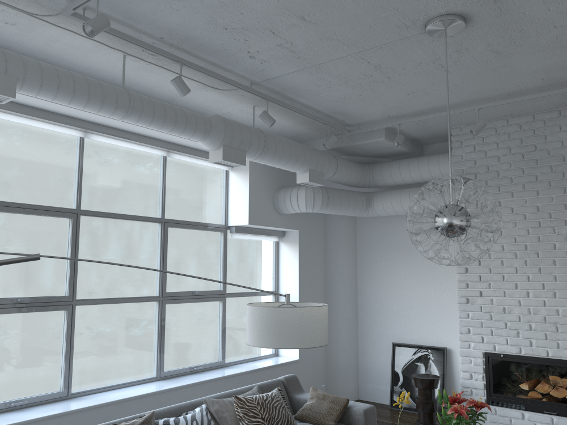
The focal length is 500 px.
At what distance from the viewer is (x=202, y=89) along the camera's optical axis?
14.4ft

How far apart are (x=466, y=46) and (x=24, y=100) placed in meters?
3.29

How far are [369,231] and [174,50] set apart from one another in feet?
12.7

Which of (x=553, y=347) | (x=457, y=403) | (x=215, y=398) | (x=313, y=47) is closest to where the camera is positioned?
(x=457, y=403)

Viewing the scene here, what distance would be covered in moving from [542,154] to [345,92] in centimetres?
209

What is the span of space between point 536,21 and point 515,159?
2.12m

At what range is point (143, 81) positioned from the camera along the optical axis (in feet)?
13.8

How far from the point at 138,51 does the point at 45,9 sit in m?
0.71

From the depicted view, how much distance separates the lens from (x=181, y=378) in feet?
16.2

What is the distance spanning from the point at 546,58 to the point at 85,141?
67.5 feet

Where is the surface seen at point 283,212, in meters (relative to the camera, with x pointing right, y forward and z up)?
(0.00, 5.95, 0.00)

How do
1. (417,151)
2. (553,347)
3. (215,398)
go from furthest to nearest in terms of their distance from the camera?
(417,151), (553,347), (215,398)

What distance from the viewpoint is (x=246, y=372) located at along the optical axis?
5339mm

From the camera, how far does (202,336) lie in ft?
83.5

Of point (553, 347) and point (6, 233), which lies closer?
point (553, 347)

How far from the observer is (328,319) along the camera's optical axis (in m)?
6.59

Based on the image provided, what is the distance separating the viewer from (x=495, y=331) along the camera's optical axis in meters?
5.02

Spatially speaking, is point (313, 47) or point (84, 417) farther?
point (84, 417)

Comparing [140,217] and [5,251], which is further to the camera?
[5,251]

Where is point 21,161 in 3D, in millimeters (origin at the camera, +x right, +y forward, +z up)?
(-10123, 19432, 1981)

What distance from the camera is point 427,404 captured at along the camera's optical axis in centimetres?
508

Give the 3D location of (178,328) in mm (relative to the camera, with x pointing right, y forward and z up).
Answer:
(-5076, 24274, -5595)

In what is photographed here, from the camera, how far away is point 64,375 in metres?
4.13
